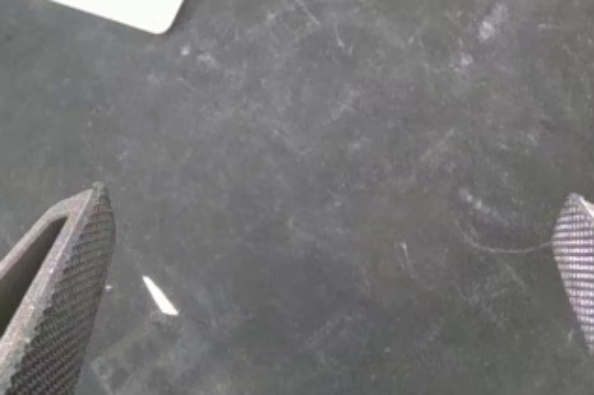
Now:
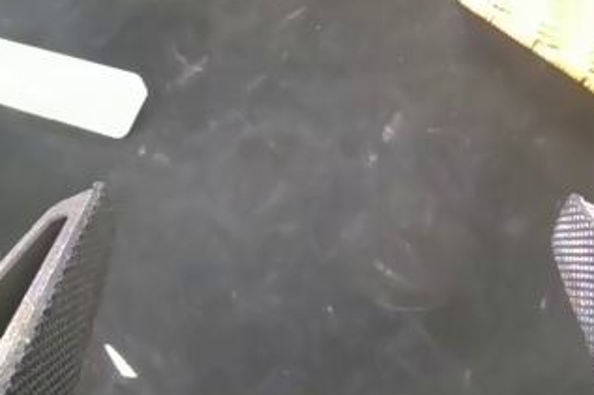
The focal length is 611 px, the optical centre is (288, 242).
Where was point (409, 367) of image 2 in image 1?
[498, 320]
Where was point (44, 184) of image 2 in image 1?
[74, 85]
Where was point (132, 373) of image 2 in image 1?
[172, 310]
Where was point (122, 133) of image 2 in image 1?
[163, 28]
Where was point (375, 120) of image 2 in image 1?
[471, 13]
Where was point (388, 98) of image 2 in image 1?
out of view
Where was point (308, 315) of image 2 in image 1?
[377, 252]
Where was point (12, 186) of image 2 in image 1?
[39, 88]
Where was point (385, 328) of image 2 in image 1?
[470, 272]
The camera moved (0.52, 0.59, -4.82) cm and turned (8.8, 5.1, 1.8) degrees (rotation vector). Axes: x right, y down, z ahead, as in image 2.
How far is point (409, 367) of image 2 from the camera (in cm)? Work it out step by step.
In image 1: (498, 320)
Lens distortion: small
With the camera's turn undone = (498, 320) rotated by (-8.8, -5.1, -1.8) degrees = (448, 409)
Parallax in y = 409 - 367 = 42 px
Pixels from centre = 409 - 242 = 167 px
Depth = (focal length * move down - pixels from centre * move ahead) / parallax = (611 * 0.59 - 167 * (-4.82)) / 42 = (360.49 - (-804.94)) / 42 = 1165.43 / 42 = 27.7 cm
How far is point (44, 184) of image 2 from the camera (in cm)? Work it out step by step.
In image 1: (74, 85)
Lens distortion: small
With the camera's turn undone = (74, 85) rotated by (-8.8, -5.1, -1.8) degrees = (14, 186)
Parallax in x = 14 - 44 = -30 px
Pixels from centre = 14 - 288 = -274 px
Depth = (focal length * move right - pixels from centre * move ahead) / parallax = (611 * 0.52 - (-274) * (-4.82)) / (-30) = (317.72 - 1320.68) / (-30) = -1002.96 / (-30) = 33.4 cm
